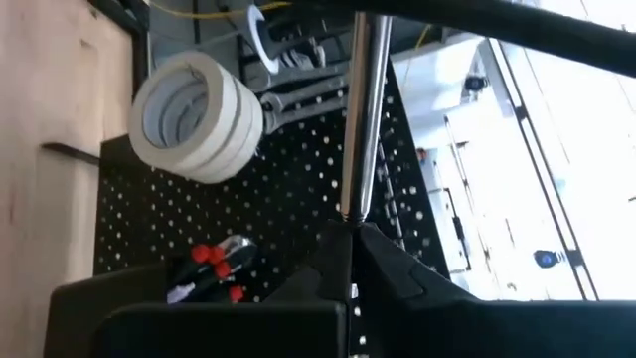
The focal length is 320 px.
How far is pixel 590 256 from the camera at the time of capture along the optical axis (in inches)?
106.62

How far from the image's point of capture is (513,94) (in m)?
2.772

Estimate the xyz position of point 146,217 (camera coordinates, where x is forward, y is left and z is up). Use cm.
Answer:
(39.9, 22.1, -4.7)

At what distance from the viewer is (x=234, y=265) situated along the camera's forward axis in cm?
31.1

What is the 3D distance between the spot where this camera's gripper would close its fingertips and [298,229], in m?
0.234

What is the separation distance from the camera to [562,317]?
0.114 ft

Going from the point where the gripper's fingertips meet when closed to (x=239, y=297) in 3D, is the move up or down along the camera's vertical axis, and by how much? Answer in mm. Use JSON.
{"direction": "down", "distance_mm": 100}

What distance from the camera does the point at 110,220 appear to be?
1.352 feet

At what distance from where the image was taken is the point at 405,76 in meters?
4.298

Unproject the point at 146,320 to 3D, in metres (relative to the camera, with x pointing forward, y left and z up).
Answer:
(0.035, 0.019, -0.015)

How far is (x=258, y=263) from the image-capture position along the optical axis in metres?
0.340

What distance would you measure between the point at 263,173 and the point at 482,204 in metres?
3.842

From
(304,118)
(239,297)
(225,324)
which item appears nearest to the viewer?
(225,324)

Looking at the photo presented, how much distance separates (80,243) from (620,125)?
11.654 ft

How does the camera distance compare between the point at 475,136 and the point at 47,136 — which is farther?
the point at 475,136

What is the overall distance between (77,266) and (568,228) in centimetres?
335.4

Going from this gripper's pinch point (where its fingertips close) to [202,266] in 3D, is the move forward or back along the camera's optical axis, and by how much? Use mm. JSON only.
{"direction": "forward", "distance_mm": 177}

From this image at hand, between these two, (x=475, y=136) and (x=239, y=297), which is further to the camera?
(x=475, y=136)

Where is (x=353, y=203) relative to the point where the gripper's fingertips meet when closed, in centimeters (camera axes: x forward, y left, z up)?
(-0.6, 0.1, 1.1)

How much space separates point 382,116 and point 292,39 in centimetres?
192.1

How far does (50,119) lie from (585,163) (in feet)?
11.567

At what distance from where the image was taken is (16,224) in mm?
347

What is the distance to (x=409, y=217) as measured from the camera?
30.8 cm

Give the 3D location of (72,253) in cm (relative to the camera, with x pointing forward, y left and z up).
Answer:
(39.7, 31.4, -9.2)

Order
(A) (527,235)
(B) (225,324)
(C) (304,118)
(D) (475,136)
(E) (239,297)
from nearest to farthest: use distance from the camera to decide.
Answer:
1. (B) (225,324)
2. (E) (239,297)
3. (C) (304,118)
4. (A) (527,235)
5. (D) (475,136)

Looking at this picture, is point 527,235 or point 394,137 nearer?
point 394,137

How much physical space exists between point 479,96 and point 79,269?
4312mm
